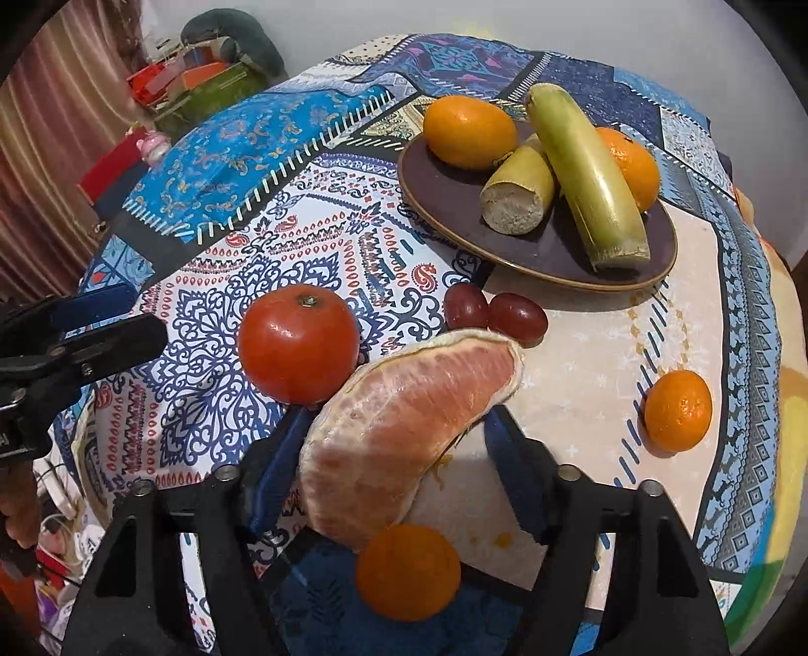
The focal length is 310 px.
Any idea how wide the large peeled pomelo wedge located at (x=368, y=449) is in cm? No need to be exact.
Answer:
4
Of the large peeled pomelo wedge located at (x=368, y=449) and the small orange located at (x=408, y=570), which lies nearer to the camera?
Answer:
small orange
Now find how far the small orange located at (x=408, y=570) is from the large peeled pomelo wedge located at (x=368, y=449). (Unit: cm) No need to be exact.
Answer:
4
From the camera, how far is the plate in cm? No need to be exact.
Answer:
17
